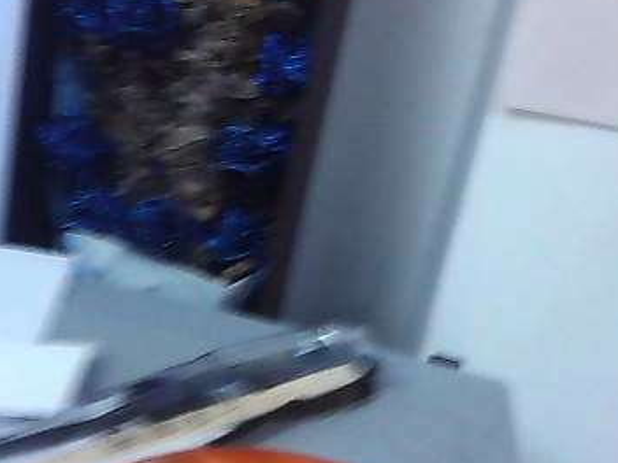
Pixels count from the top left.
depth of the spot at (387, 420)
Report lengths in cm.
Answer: Roughly 35.2 cm.
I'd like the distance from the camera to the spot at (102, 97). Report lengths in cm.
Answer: It's 59.5 cm away.
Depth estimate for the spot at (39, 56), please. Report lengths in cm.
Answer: It's roughly 57.4 cm from the lens.
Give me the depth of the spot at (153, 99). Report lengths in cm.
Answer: About 59.1 cm.
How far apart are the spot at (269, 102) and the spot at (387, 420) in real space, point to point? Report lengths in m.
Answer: Close to 0.296 m.
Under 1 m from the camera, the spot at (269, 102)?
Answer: Yes
